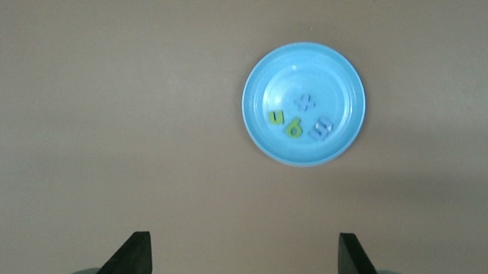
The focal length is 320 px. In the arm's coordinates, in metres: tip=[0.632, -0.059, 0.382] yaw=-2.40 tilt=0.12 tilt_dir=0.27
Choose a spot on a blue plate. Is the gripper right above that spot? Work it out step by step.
Blue plate: at (303, 98)
Where the gripper would land: (283, 161)
Offset right in the picture: about 0.035 m
Offset up in the picture: about 0.103 m
Picture right, in the arm's axes = (cos(yaw), sin(yaw)) = (cos(-2.40), sin(-2.40)) = (-0.737, -0.675)
Picture up, in the arm's axes = (-sin(yaw), cos(yaw)) = (0.675, -0.737)
Move = offset right * picture right + offset up * picture up = 0.035 * (-0.737, -0.675) + 0.103 * (0.675, -0.737) = (0.044, -0.100) m
New position = tip + move = (0.632, -0.059) + (0.044, -0.100) = (0.676, -0.159) m
Length of the move = sqrt(0.044^2 + (-0.100)^2) = 0.109 m
Lined up (within 0.02 m)? 0.109 >= 0.02, so no
